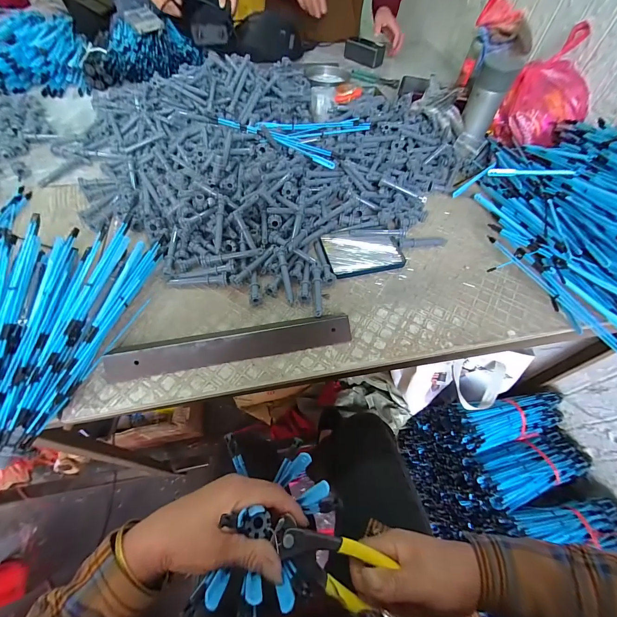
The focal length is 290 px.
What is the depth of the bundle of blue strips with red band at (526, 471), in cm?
69.3
